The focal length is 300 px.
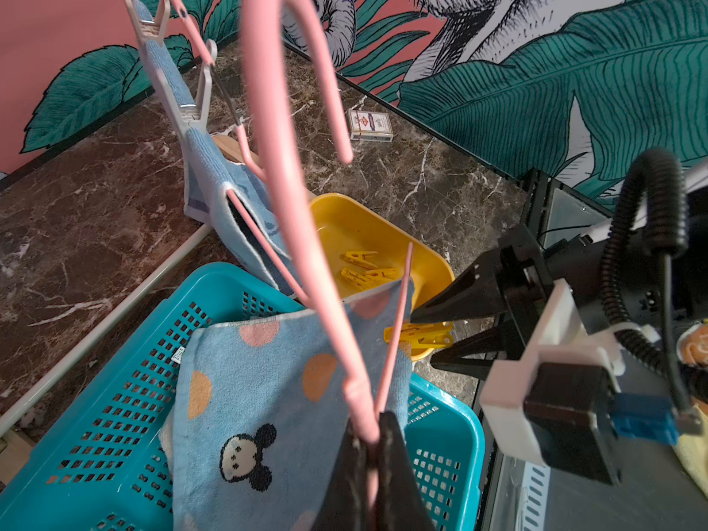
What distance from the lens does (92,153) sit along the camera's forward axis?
0.466 meters

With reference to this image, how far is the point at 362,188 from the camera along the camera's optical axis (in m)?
0.548

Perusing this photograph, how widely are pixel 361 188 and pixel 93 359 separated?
0.437 metres

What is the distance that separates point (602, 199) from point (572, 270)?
66.2 centimetres

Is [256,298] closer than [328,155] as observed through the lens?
Yes

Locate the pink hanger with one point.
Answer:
[288, 184]

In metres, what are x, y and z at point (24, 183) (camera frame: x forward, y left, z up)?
(0.427, 0.456, 0.107)

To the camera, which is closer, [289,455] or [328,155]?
[289,455]

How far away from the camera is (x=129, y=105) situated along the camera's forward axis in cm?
52.5

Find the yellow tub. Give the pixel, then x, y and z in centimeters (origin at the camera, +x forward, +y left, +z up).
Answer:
(363, 220), at (45.6, -1.5, 6.6)

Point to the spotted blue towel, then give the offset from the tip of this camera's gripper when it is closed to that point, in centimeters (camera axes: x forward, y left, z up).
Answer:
[261,368], offset (22.1, 10.0, -5.2)

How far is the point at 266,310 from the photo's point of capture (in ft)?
1.115

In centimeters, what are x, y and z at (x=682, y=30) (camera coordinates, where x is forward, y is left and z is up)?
(41.9, -49.8, 33.3)

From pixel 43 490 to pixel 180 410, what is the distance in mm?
98

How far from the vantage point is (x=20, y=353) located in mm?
351

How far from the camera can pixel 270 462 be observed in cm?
28.9

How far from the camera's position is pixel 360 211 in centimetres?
44.7

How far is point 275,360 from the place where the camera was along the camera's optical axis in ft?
1.039

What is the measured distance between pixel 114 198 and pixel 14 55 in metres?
0.195

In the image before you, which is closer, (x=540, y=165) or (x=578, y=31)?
(x=578, y=31)
